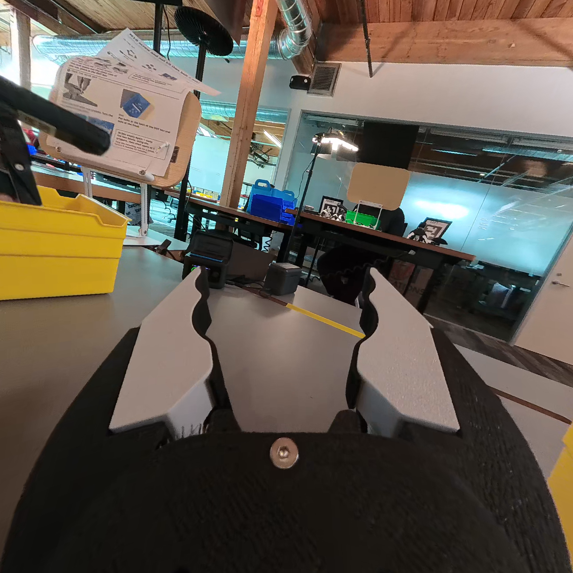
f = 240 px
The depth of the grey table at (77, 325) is 24.4 centimetres.
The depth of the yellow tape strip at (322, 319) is 44.0 centimetres.
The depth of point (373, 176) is 148.0 centimetres.
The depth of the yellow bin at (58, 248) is 25.6 centimetres.
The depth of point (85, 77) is 54.8 centimetres.
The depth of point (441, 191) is 320.6 centimetres.
